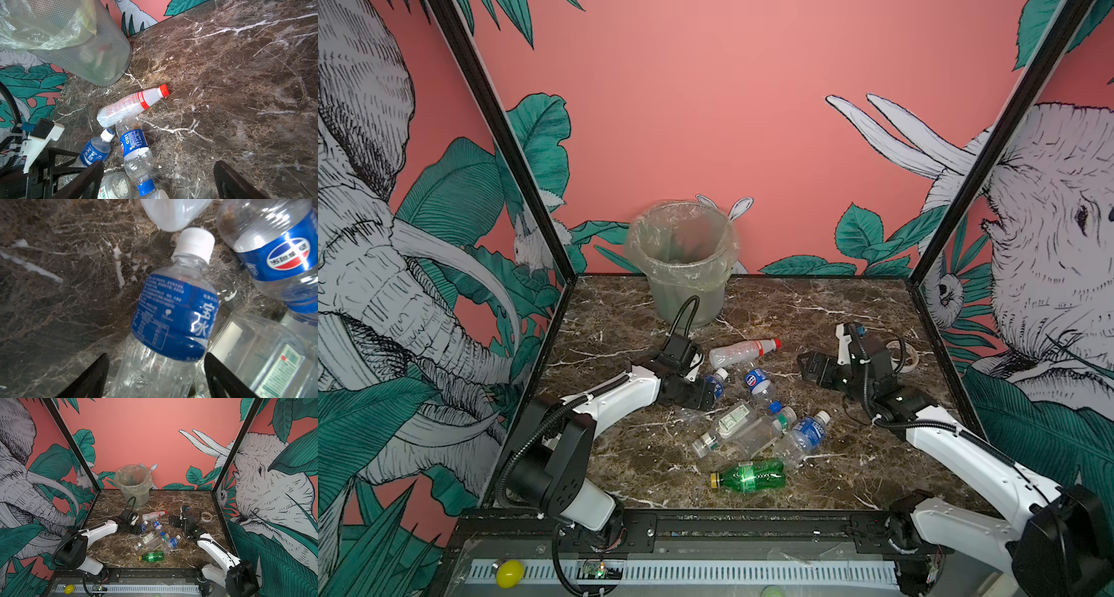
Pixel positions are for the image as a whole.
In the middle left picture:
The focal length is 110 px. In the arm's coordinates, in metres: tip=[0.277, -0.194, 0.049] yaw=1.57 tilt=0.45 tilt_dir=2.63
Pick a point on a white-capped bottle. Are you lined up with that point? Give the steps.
White-capped bottle: pixel (173, 316)
Where the gripper would land: (147, 339)
Gap right in the image: about 0.006 m
Gap up in the image: about 0.041 m
Image right, in the arm's axes = (cos(yaw), sin(yaw)) = (cos(1.57), sin(1.57)) = (0.001, 1.000)
Image up, in the arm's axes = (-sin(yaw), cos(yaw)) = (-1.000, 0.001)
Move = gap right * image right + gap up * image up = 0.006 * (0.001, 1.000) + 0.041 * (-1.000, 0.001) = (-0.041, 0.006) m
Target = tip + move = (0.277, -0.194) + (-0.041, 0.006) = (0.236, -0.188) m
Distance to move = sqrt((-0.041)^2 + 0.006^2) = 0.041 m
Lined up (within 0.02 m)? 0.041 >= 0.02, so no
